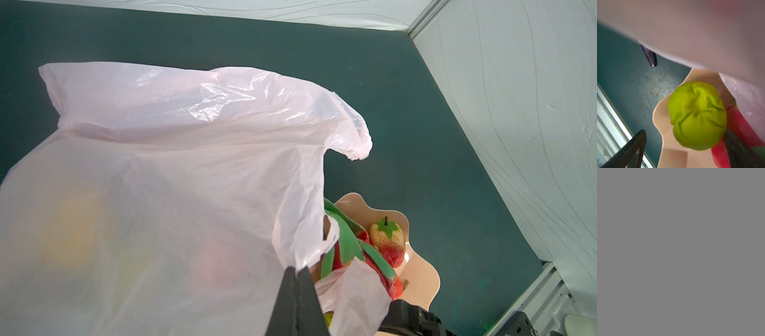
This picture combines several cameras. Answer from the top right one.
**Question:** Horizontal alignment with the knobbly green fruit seen at <698, 116> requires moving which way, left or right? Reply in plain English.
**Answer:** My answer: right.

**Question:** Please state the horizontal and vertical adjustment that aligns the gripper's axis with the dark purple knife seen at <650, 58>. In centimetres, please. Round it. Reply in plain English.
**Answer:** Approximately 6 cm left and 4 cm up.

**Question:** Moving forward 8 cm along where it's aimed, does the hand stay short of the peach bowl seen at <667, 116>? Write 1 for yes and 0 for no.
**Answer:** 0

**Question:** Can you confirm the peach bowl seen at <667, 116> lies to the right of the end effector? Write 1 for yes and 0 for no.
**Answer:** 0

